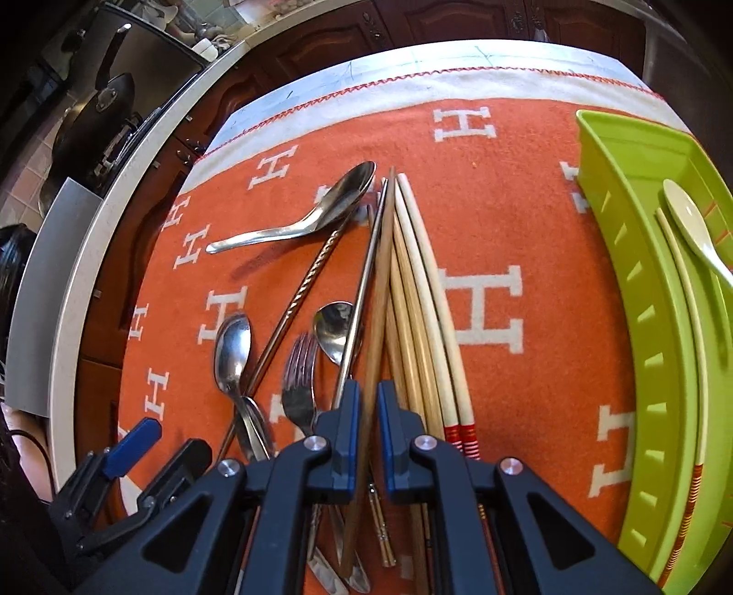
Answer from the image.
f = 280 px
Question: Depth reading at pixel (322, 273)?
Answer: About 0.166 m.

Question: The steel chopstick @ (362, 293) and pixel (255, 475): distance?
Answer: About 0.101 m.

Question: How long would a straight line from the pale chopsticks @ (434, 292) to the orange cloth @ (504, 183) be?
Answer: About 0.085 m.

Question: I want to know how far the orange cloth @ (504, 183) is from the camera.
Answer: About 0.141 m.

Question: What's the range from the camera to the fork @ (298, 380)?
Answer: About 0.133 m.

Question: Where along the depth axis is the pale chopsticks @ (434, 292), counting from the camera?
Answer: About 0.134 m.

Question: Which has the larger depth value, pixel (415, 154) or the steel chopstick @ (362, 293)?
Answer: Pixel (415, 154).

